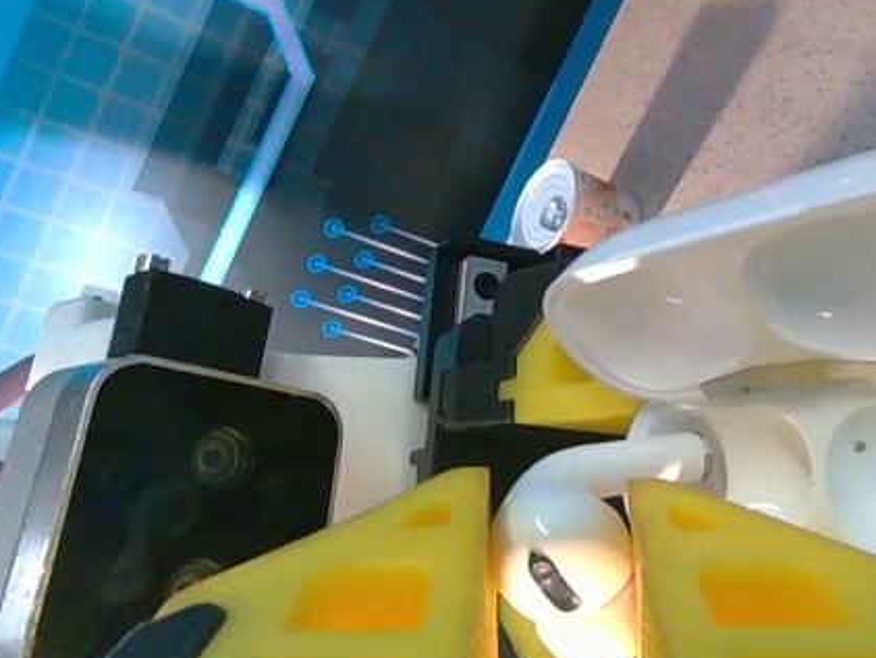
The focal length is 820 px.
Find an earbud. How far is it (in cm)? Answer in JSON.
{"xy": [561, 549], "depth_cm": 8.2}
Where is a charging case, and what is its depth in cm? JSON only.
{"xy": [856, 322], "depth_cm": 9.4}
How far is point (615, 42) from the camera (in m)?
0.70
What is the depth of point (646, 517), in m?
0.08
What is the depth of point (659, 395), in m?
0.11
